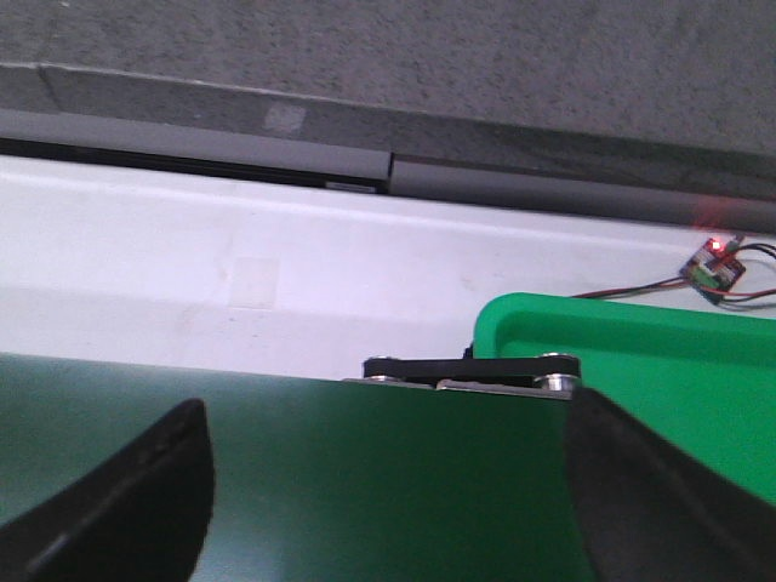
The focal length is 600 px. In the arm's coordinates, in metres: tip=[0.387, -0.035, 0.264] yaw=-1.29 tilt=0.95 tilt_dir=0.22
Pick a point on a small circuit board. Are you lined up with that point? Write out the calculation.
Small circuit board: pixel (715, 260)
Going straight down, the gripper lands at: (365, 574)
Error right in the image ≈ 0.262 m
Error up in the image ≈ 0.221 m
Image right, in the arm's axes = (cos(yaw), sin(yaw)) = (cos(-1.29), sin(-1.29)) = (0.277, -0.961)
Image up, in the arm's axes = (-sin(yaw), cos(yaw)) = (0.961, 0.277)
Move = error right × image right + error up × image up = 0.262 × (0.277, -0.961) + 0.221 × (0.961, 0.277) = (0.285, -0.191) m
Target = tip + move = (0.387, -0.035) + (0.285, -0.191) = (0.672, -0.226) m
Distance to move = √(0.285² + (-0.191)²) = 0.343 m
Lined up (within 0.02 m)? 0.343 ≥ 0.02, so no
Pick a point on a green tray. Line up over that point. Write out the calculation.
Green tray: pixel (655, 365)
Going straight down, the gripper lands at: (365, 574)
Error right in the image ≈ 0.199 m
Error up in the image ≈ 0.137 m
Image right, in the arm's axes = (cos(yaw), sin(yaw)) = (cos(-1.29), sin(-1.29)) = (0.277, -0.961)
Image up, in the arm's axes = (-sin(yaw), cos(yaw)) = (0.961, 0.277)
Move = error right × image right + error up × image up = 0.199 × (0.277, -0.961) + 0.137 × (0.961, 0.277) = (0.187, -0.153) m
Target = tip + move = (0.387, -0.035) + (0.187, -0.153) = (0.574, -0.188) m
Distance to move = √(0.187² + (-0.153)²) = 0.242 m
Lined up before moving (within 0.02 m)? 0.242 ≥ 0.02, so no
